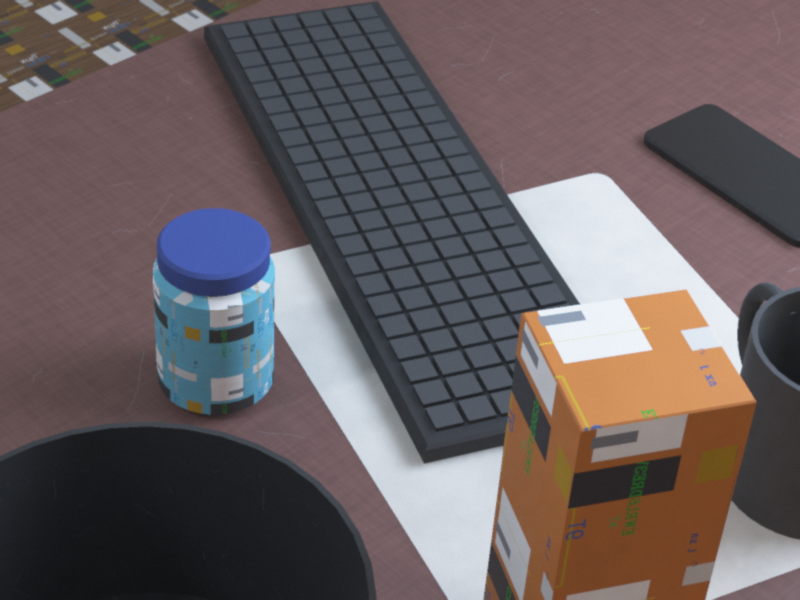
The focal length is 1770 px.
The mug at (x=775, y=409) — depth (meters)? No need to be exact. 0.88 m.
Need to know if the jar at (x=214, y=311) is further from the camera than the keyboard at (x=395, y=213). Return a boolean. False
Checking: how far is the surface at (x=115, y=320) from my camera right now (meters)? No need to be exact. 1.02 m.
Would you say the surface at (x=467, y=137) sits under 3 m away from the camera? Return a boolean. True
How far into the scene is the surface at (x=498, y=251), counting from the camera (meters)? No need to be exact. 1.06 m.
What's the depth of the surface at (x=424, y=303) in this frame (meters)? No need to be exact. 1.02 m.
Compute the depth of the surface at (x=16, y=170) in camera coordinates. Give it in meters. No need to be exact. 1.12 m.
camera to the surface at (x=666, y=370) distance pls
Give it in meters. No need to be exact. 0.70 m.
